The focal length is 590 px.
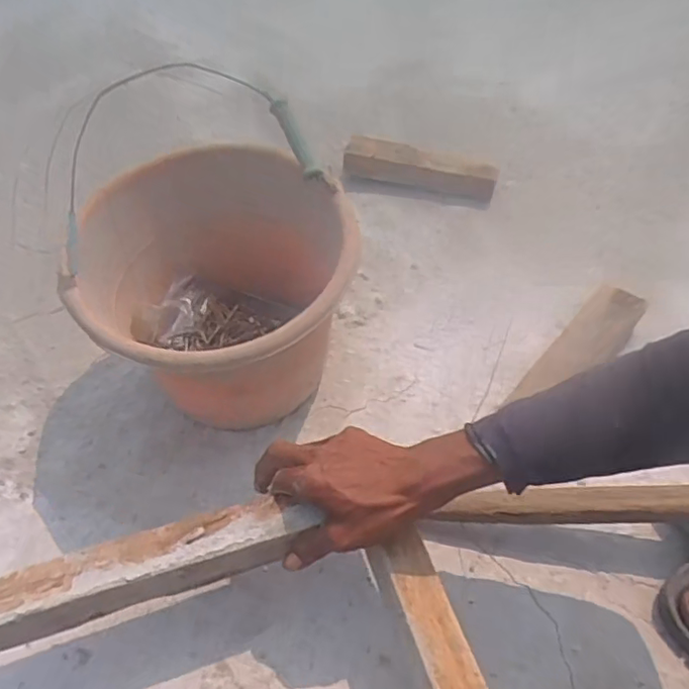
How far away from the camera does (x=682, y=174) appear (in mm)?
918

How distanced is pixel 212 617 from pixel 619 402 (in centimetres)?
37.1

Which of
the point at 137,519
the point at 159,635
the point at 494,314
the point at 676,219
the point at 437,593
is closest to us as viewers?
the point at 437,593

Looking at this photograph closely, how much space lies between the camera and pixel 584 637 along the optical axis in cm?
49.9

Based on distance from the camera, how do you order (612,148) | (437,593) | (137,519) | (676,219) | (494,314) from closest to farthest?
1. (437,593)
2. (137,519)
3. (494,314)
4. (676,219)
5. (612,148)

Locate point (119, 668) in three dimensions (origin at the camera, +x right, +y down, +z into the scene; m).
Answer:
(-0.185, 0.266, 0.487)

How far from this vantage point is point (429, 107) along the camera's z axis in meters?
1.139

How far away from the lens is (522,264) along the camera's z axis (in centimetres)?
78.7

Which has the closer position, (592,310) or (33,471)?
(33,471)

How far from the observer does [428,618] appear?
41.6cm

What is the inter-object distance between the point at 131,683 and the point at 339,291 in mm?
361

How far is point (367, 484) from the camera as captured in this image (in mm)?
424

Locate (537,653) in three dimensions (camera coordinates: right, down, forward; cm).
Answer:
(16.0, 25.6, 49.1)

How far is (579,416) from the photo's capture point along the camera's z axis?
39.3cm

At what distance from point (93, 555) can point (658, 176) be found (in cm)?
92.4

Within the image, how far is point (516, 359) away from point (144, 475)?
42.5cm

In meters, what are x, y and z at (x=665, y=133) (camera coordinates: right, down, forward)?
(0.541, -0.355, 0.999)

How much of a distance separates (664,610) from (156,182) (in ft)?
2.034

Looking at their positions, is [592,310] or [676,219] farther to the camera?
[676,219]

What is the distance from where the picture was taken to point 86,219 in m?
0.551

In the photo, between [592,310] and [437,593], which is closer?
[437,593]

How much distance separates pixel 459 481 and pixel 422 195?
55.4 centimetres

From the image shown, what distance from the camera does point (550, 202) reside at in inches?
33.53
